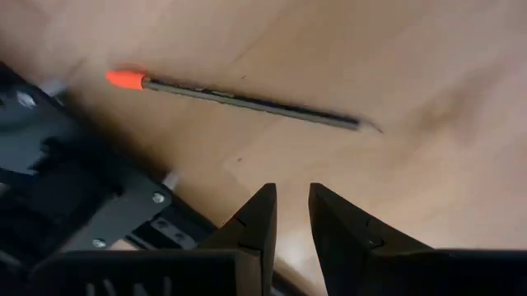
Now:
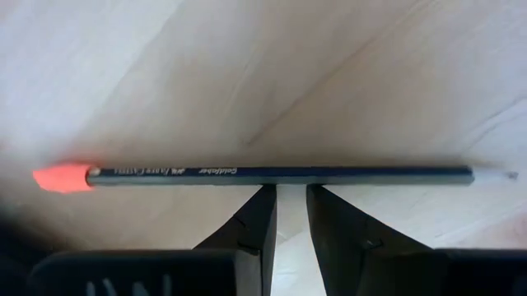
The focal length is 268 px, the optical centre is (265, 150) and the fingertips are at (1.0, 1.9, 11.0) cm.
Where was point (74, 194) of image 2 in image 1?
[130, 90]
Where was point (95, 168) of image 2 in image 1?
[147, 77]
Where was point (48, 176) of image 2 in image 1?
[117, 78]
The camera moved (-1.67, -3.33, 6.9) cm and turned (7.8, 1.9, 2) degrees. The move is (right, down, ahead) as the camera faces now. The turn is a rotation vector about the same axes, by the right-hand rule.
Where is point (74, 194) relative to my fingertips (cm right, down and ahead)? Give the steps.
Match in image 1: (130, 90)
Lens distortion: small
Without the rotation = (130, 90) rotated by (-7.8, -1.9, -2) degrees = (120, 132)
Disparity in y = 132 - 194 = -62 px
Pixels from centre = 132 - 150 = -18 px
Depth = (focal length × move down - pixels from centre × move ahead) / disparity = (268 × (-3.33) - (-18) × 6.9) / (-62) = (-892.44 - (-124.2)) / (-62) = -768.24 / (-62) = 12.4 cm
Right of the camera ≈ -9.0 cm
Down from the camera ≈ 2.1 cm
From the fingertips = (right, down, depth) - fingertips = (-9.0, 2.1, 12.4) - (1.0, 1.9, 11.0) = (-10.0, 0.2, 1.4) cm
Would closing now pinch that exact spot? no
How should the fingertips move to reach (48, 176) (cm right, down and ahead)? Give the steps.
Match in image 1: (117, 78)
Lens distortion: small
Without the rotation = (117, 78) rotated by (-7.8, -1.9, -2) degrees = (107, 120)
Disparity in x = 107 - 48 = 59 px
Pixels from centre = 107 - 265 = -158 px
Depth = (focal length × move right - pixels from centre × move ahead) / disparity = (268 × (-1.67) - (-158) × 6.9) / 59 = (-447.56 - (-1090.2)) / 59 = 642.64 / 59 = 10.9 cm
Right of the camera ≈ -9.0 cm
Down from the camera ≈ 1.1 cm
From the fingertips = (right, down, depth) - fingertips = (-9.0, 1.1, 10.9) - (1.0, 1.9, 11.0) = (-10.0, -0.8, -0.1) cm
Would closing now pinch that exact spot? no
